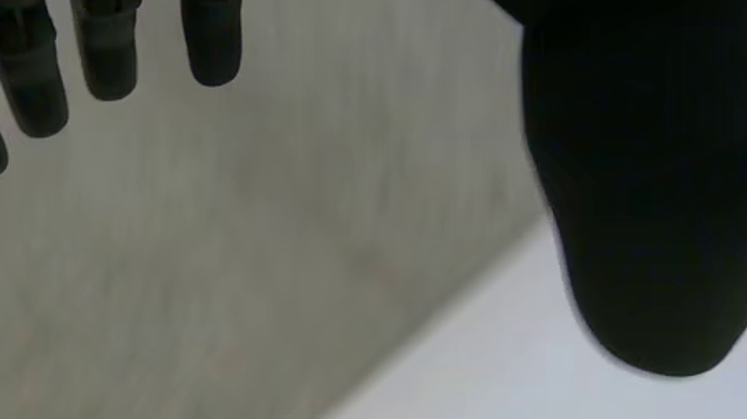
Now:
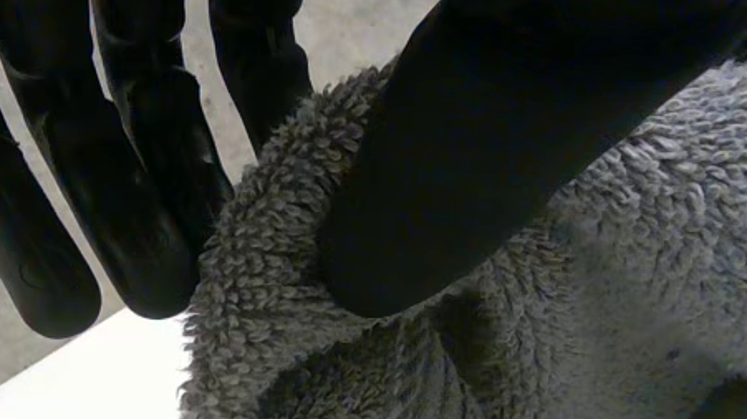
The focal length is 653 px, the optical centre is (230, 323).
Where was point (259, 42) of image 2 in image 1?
moved
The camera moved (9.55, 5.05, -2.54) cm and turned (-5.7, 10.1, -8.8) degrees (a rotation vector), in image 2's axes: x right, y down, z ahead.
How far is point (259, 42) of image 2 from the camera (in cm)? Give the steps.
In image 1: it moved, so can't triangulate
Estimated depth ≈ 14.6 cm
